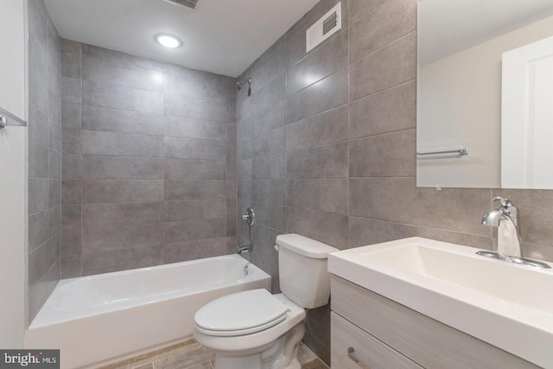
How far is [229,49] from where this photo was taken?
224 cm

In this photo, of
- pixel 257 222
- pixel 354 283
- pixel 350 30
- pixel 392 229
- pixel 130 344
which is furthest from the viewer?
pixel 257 222

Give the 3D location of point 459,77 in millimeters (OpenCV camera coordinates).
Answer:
(752, -441, 981)

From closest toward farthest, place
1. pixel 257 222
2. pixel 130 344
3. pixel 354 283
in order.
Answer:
pixel 354 283 → pixel 130 344 → pixel 257 222

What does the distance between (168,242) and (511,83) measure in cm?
272

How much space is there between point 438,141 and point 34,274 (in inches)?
93.9

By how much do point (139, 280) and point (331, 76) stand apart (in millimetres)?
2449

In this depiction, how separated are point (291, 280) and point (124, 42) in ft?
8.00

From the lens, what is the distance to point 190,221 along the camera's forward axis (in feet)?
8.50

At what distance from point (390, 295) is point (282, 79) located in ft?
5.99

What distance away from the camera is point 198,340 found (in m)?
1.26

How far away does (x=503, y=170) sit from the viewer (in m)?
0.85

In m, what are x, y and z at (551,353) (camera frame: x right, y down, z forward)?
(0.45, 0.28, 0.39)

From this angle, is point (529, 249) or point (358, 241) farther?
point (358, 241)

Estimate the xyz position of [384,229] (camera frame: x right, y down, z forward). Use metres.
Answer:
(0.55, 0.23, 1.21)

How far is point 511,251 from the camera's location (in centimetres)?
76

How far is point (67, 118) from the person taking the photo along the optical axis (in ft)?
6.82

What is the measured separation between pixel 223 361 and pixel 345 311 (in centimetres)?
94

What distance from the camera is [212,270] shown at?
2.62m

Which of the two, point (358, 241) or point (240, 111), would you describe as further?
point (240, 111)

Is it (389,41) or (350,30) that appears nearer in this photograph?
(389,41)

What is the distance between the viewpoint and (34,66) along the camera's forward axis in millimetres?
1508

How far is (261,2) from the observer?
5.35 ft
